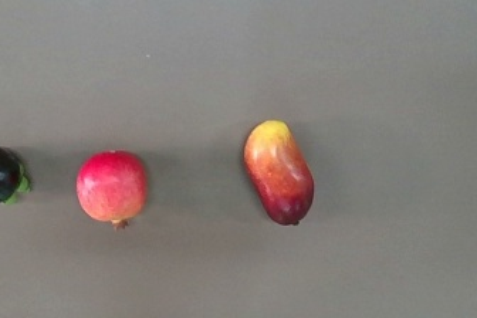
In a left-right flipped copy of this picture, which side would the red round fruit @ (111, 176) be on relative to the red-yellow fruit @ (277, 169), left or right?
right
If a laser pointer's dot moved from the red-yellow fruit @ (277, 169) to the red round fruit @ (111, 176) on a screen displaying this picture, would it travel right or left?
left
